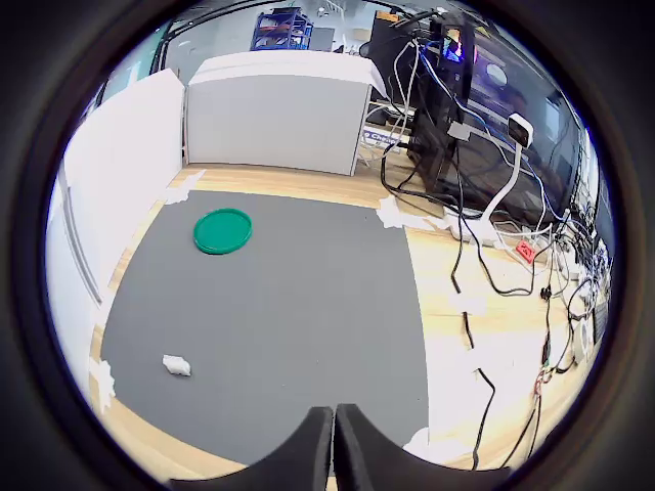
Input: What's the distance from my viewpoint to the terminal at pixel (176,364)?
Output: 0.209 m
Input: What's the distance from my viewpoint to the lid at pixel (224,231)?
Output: 0.365 m
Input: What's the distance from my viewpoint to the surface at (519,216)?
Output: 0.504 m
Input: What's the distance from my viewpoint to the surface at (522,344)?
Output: 0.289 m
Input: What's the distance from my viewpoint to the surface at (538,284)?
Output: 0.379 m
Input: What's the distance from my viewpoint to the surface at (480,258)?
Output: 0.401 m
